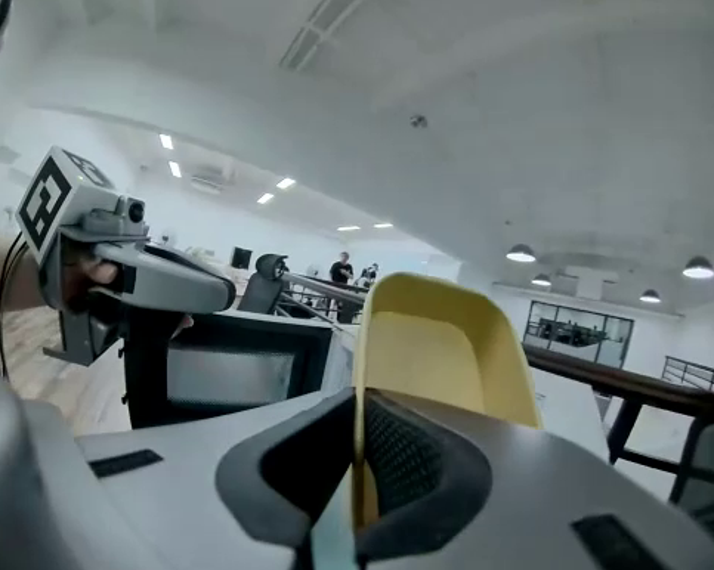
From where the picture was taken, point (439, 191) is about 12.2 ft away.
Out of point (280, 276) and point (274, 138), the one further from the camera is point (274, 138).
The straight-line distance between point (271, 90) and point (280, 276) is 7.8 ft.
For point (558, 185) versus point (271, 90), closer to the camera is point (271, 90).
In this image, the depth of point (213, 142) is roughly 6.4 ft.
